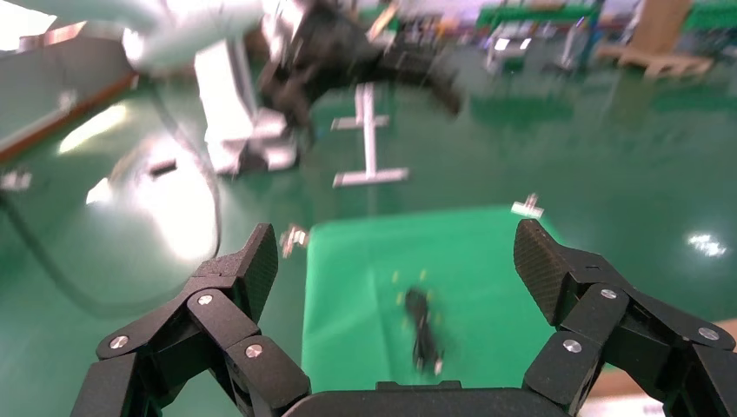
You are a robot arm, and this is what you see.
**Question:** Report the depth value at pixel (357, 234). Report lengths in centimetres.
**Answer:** 86.4 centimetres

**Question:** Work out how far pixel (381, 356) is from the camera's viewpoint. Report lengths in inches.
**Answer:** 24.0 inches

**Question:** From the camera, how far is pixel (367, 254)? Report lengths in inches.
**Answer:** 32.1 inches

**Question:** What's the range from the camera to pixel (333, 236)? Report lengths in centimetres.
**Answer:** 85.9 centimetres

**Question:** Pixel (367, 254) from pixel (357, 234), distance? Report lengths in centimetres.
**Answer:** 6.7 centimetres

